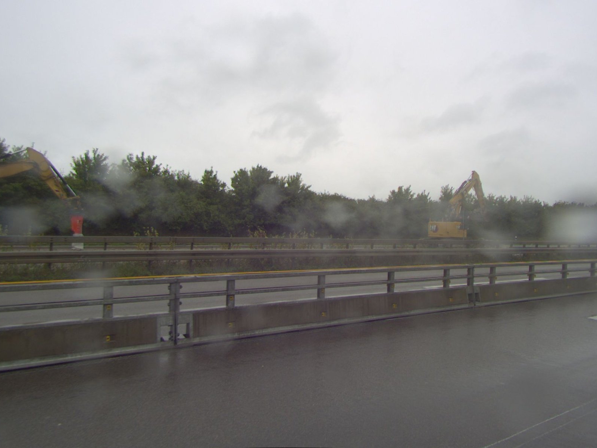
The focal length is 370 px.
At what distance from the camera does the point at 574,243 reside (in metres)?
26.1

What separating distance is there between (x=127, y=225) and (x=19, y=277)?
25.5 metres

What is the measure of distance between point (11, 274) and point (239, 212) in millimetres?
30171

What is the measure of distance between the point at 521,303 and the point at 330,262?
7.89m

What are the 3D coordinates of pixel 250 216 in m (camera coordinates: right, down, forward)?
(-5.16, -0.75, 39.38)

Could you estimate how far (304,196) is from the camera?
4468 cm

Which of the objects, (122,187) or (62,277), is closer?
(62,277)

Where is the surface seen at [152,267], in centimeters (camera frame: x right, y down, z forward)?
(-466, 135, 1161)

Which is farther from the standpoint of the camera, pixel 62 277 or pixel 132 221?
pixel 132 221

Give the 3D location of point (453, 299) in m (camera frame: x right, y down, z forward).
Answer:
(3.05, 1.43, 7.30)

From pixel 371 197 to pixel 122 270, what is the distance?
44.2 m

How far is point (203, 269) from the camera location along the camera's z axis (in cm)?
1220

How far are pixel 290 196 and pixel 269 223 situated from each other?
4.12m

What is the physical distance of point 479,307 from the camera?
781 centimetres

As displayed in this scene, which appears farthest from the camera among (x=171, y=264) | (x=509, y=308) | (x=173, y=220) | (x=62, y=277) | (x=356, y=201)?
(x=356, y=201)

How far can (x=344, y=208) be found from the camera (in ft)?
153

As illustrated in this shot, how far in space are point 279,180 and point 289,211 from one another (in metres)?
4.11

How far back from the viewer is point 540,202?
68693 mm

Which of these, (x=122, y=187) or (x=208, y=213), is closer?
(x=122, y=187)

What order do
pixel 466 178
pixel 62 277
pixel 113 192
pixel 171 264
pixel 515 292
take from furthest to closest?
pixel 466 178 → pixel 113 192 → pixel 171 264 → pixel 62 277 → pixel 515 292

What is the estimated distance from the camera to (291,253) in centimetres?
1396

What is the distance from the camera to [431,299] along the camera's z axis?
23.0ft

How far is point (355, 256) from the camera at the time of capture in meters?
16.1
